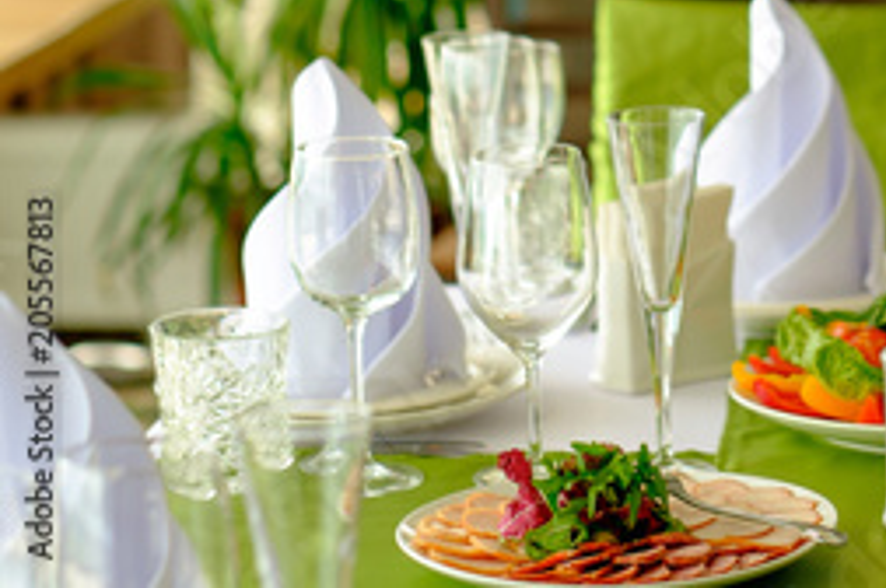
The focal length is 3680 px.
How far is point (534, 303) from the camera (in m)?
2.098
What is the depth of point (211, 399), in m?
2.091
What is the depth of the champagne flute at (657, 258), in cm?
211.3
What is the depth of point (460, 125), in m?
2.543
